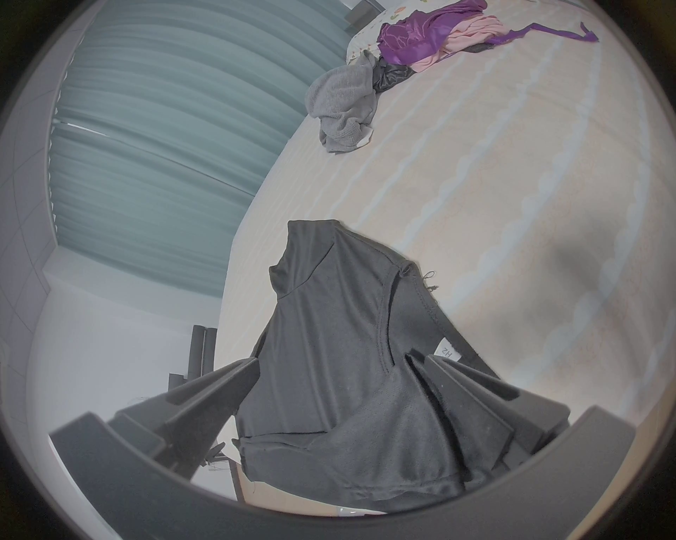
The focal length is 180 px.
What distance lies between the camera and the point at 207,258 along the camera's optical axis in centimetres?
184.8

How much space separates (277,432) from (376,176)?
438 mm

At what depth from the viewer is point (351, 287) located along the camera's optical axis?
21.0cm

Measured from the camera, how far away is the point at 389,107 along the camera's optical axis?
0.873ft

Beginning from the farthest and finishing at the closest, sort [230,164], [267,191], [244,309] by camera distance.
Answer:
[230,164] → [267,191] → [244,309]

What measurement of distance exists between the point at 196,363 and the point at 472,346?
2.49 m

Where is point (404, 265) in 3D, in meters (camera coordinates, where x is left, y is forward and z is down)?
(-0.061, 0.161, -0.004)

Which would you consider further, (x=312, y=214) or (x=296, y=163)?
(x=296, y=163)

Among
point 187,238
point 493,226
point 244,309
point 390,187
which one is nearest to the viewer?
point 493,226

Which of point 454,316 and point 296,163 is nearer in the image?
point 454,316

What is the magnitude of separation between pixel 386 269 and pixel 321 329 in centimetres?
11.6

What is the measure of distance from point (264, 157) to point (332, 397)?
63.94 inches

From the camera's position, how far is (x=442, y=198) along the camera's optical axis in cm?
15.7

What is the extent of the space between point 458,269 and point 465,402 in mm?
108

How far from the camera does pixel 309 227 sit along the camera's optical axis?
0.32m

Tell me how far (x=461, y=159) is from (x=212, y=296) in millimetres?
2899

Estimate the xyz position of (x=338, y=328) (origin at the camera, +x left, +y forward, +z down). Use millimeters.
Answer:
(-1, 209, 69)

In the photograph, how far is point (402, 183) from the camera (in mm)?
199

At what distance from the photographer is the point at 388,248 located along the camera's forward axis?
18.3cm

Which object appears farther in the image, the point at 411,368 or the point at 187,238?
the point at 187,238

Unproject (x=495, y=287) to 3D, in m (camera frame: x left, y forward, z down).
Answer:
(-0.116, 0.107, 0.013)

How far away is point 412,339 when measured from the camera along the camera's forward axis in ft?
0.47

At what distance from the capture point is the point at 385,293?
0.17 meters
